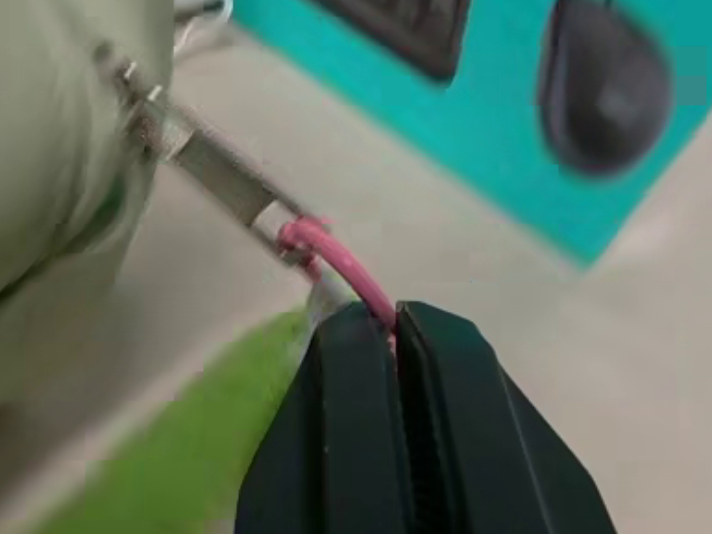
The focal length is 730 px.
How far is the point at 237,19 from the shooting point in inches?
14.80

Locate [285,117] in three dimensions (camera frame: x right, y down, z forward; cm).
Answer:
(-3.3, -6.9, 33.6)

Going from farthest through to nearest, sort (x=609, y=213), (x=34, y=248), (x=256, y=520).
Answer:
(x=609, y=213)
(x=34, y=248)
(x=256, y=520)

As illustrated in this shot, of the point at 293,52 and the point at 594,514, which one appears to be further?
the point at 293,52

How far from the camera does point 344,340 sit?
82 mm

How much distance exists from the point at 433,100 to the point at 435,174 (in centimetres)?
3.4

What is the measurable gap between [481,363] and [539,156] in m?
0.263

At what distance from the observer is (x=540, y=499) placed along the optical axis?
0.065 meters

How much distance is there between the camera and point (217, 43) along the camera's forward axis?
36.0 centimetres

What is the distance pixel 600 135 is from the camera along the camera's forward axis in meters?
0.309

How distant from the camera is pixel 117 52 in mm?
120

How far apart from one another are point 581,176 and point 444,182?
0.202 ft

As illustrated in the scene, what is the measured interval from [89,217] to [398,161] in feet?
0.799

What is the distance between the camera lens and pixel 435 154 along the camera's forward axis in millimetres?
351

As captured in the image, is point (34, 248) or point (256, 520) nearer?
point (256, 520)

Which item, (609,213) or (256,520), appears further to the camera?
(609,213)

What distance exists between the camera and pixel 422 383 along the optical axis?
7.7 cm

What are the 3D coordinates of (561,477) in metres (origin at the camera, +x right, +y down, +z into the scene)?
(0.019, 0.019, 0.068)

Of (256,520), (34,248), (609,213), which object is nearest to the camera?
(256,520)

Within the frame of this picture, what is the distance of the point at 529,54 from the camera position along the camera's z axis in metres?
0.310

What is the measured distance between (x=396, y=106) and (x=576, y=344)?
13.7cm

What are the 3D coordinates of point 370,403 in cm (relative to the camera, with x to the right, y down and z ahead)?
(0.1, 1.3, 7.2)

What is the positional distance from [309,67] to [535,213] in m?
0.132
